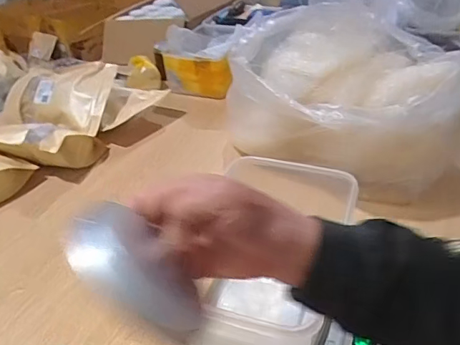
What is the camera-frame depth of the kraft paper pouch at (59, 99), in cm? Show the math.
Opposite edges: (6, 99), (108, 99)
Physical size parallel to the image plane: about 25.0 cm
Size in the image = 108 - 6 = 102 px
Focal length: about 450 px
Distance = focal length * physical size / size in the image = 450 * 25.0 / 102 = 110.3 cm
